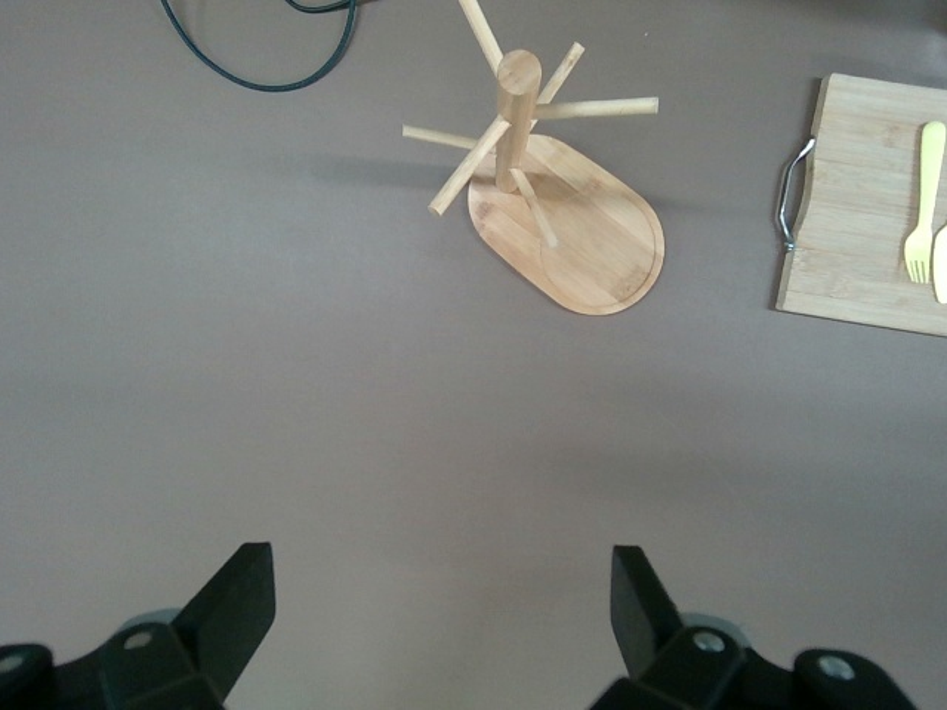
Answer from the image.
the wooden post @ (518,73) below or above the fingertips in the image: above
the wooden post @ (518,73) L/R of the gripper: right
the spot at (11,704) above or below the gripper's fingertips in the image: below
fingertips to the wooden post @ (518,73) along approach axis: 17 cm
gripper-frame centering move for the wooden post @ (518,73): 3 cm to the right / 21 cm up
